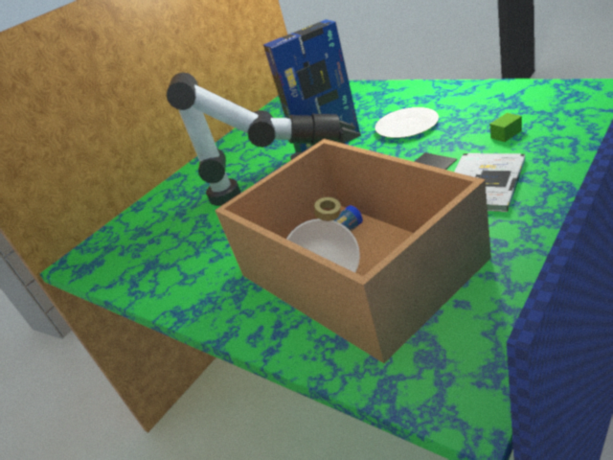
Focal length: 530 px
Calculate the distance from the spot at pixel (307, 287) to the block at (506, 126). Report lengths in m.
0.691
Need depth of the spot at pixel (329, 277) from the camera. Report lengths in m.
0.821
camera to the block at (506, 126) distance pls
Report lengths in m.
1.271
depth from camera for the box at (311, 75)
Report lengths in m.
1.372
